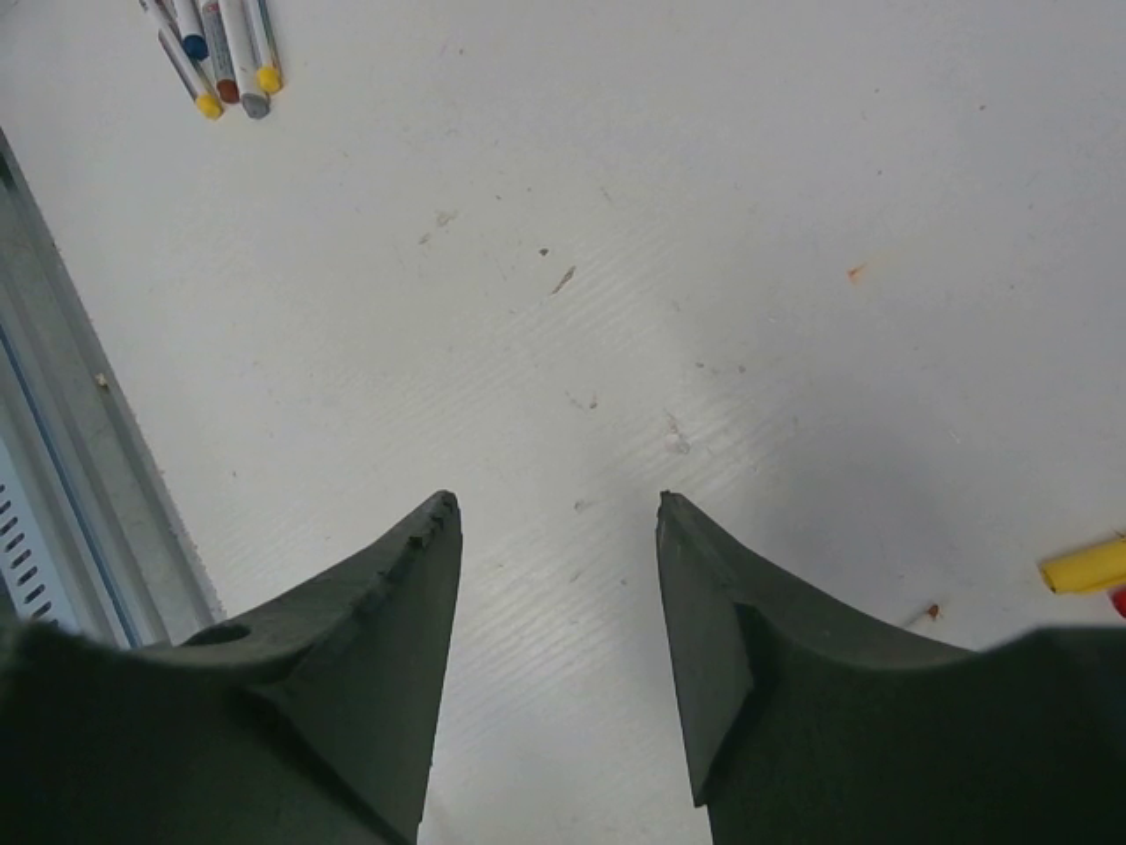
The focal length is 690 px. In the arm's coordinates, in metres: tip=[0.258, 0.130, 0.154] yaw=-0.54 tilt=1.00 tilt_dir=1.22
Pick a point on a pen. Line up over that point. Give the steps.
Pen: pixel (194, 80)
Spot straight below the gripper: (659, 500)
Gap right in the image ≈ -0.241 m
Gap up in the image ≈ 0.219 m
Image right, in the arm's axes = (cos(yaw), sin(yaw)) = (cos(-0.54), sin(-0.54)) = (0.858, -0.514)
Image up, in the arm's axes = (-sin(yaw), cos(yaw)) = (0.514, 0.858)
Move = gap right × image right + gap up × image up = -0.241 × (0.858, -0.514) + 0.219 × (0.514, 0.858) = (-0.094, 0.312) m
Target = tip + move = (0.258, 0.130) + (-0.094, 0.312) = (0.164, 0.442) m
Distance to move = √((-0.094)² + 0.312²) = 0.326 m
Lined up already (within 0.02 m)? 0.326 ≥ 0.02, so no
